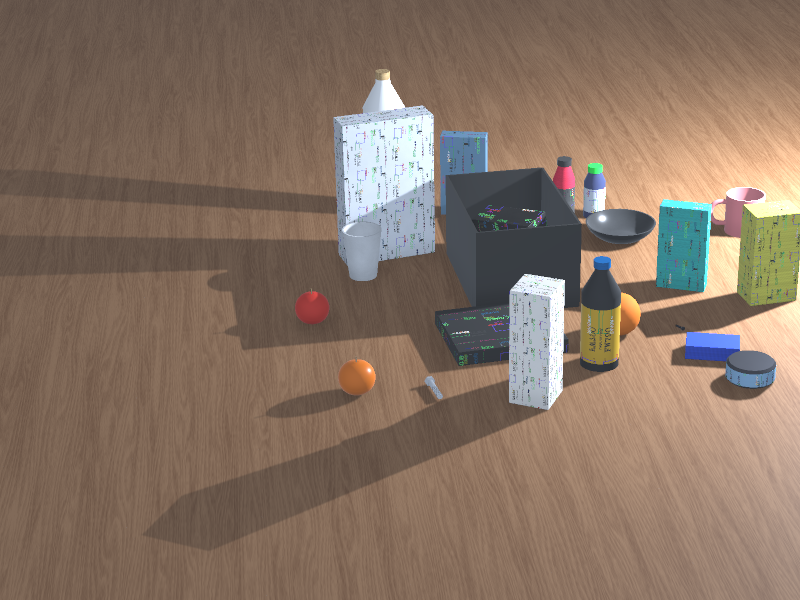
Which has the lower depth value, the surface at x=636, y=45 or the bottle seen at x=594, y=190? The bottle seen at x=594, y=190
The box seen at x=683, y=245 is how far from the camera? 3.27 m
Would the surface at x=739, y=234 be farther from the viewpoint than the surface at x=1, y=588? Yes
Judging from the image, how far is the bottle seen at x=594, y=190 from the box seen at x=683, y=245? 0.38 m
